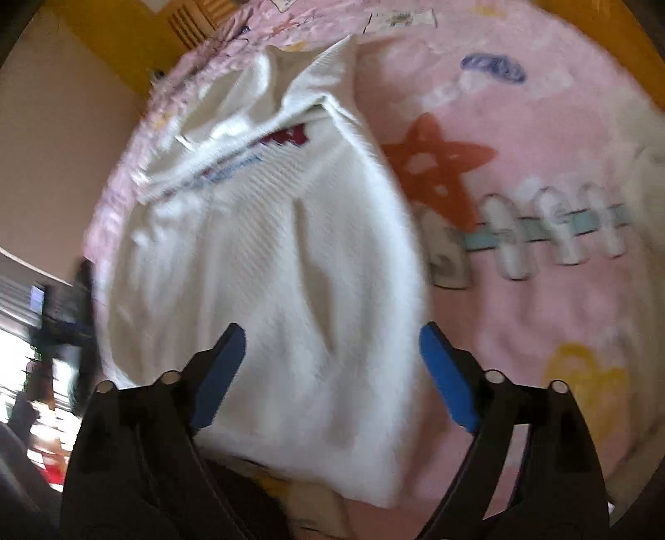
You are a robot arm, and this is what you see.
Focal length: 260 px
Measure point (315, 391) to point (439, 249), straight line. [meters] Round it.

0.14 meters

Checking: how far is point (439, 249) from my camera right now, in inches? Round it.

7 inches

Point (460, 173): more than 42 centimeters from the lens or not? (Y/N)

N

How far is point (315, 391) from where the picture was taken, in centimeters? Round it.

17 centimeters

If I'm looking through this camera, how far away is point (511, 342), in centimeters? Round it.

14 centimeters

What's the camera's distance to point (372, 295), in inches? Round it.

7 inches

